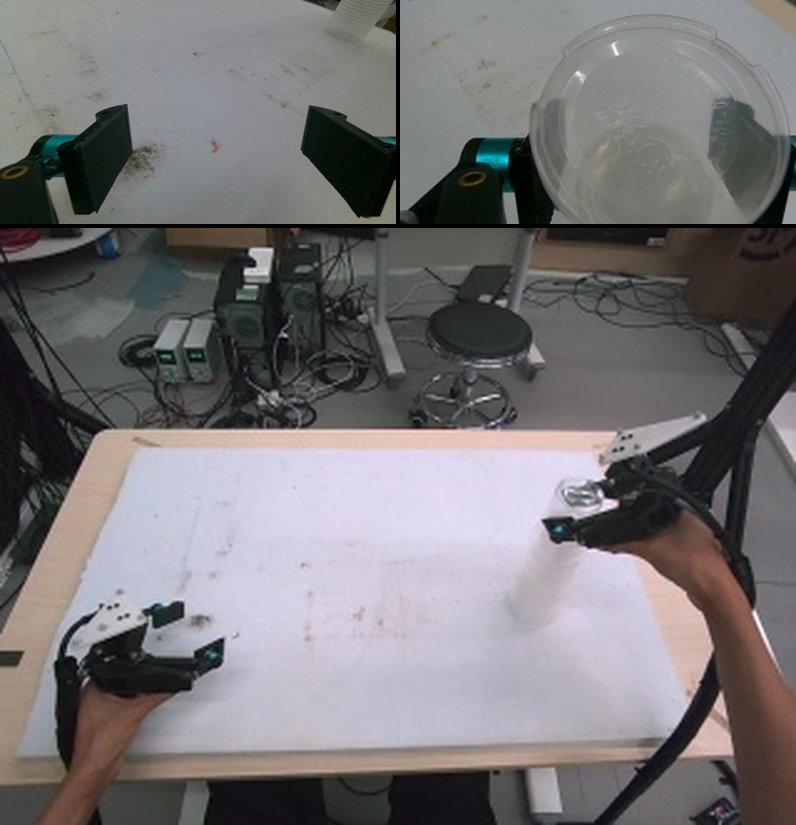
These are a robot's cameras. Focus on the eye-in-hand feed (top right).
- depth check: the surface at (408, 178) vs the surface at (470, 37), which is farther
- the surface at (470, 37)
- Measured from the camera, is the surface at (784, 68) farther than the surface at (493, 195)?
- yep
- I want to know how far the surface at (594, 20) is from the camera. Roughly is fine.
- about 38 centimetres
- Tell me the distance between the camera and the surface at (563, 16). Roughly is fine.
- about 38 centimetres
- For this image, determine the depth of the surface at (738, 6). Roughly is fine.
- about 39 centimetres
